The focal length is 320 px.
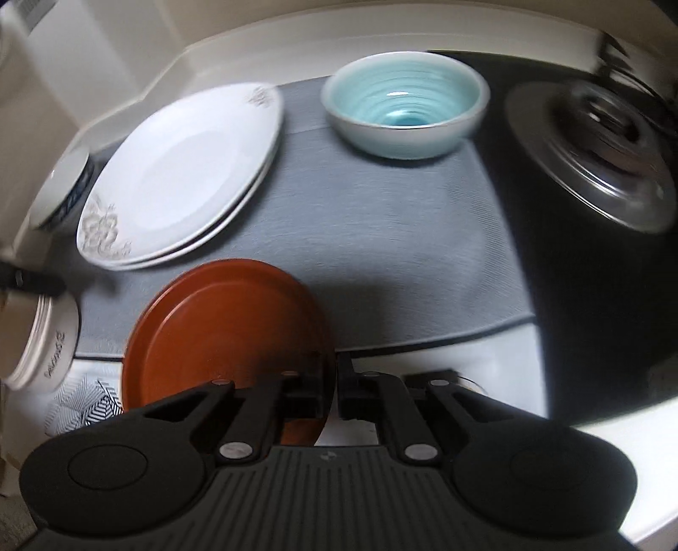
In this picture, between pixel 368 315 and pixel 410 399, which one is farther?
pixel 368 315

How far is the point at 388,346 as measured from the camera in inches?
6.70

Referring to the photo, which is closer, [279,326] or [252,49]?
[279,326]

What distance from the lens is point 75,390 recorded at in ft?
0.64

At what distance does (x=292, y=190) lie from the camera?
22.9 cm

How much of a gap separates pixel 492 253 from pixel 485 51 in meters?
0.31

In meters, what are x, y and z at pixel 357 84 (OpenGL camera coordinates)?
(0.019, 0.167, -0.224)

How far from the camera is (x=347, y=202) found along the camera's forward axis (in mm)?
214

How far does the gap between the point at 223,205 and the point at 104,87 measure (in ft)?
1.09

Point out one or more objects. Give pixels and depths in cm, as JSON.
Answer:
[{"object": "brown plate", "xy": [220, 326], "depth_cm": 16.7}, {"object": "teal bowl", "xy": [405, 110], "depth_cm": 24.0}, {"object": "white patterned plates", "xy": [178, 178], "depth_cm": 25.9}, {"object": "grey mat", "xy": [382, 221], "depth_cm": 20.3}]

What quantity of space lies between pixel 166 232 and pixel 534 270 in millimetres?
270

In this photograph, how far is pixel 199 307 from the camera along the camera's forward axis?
0.17 m

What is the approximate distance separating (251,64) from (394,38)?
206 millimetres

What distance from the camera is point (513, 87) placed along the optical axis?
24.2 centimetres

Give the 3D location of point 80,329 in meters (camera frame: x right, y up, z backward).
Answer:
(-0.240, -0.042, -0.223)

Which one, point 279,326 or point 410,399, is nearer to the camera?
point 410,399

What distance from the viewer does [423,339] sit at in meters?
0.17

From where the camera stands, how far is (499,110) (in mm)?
228
